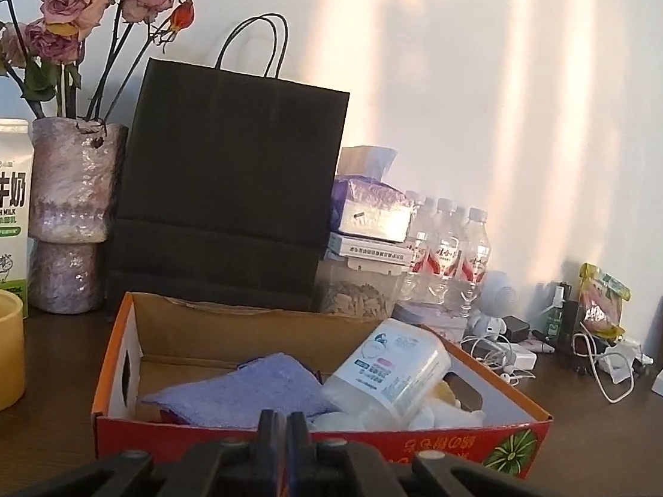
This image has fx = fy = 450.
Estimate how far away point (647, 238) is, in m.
0.850
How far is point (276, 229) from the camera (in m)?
0.543
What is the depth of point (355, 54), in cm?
60.1
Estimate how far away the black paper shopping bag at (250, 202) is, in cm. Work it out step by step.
Real span ≈ 26.1 cm
Endpoints: (118, 183), (330, 214)
Span in the image = √((330 - 118)² + (214 - 183)²) = 214 px
Distance from the camera = focal length · real span / span in the image = 450 · 26.1 / 214 = 54.9 cm
